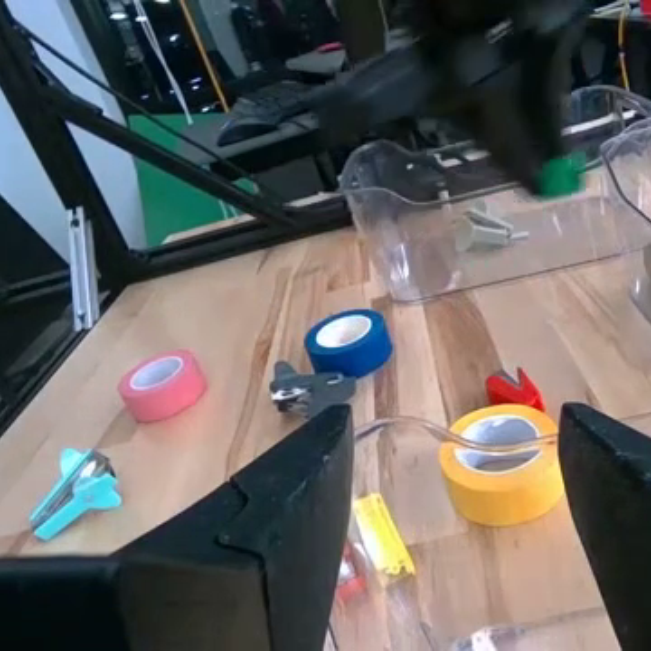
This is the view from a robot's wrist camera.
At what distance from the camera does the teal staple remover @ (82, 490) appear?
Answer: 35.6 cm
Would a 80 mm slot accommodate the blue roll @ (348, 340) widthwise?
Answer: Yes
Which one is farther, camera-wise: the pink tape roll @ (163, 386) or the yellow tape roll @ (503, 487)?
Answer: The pink tape roll
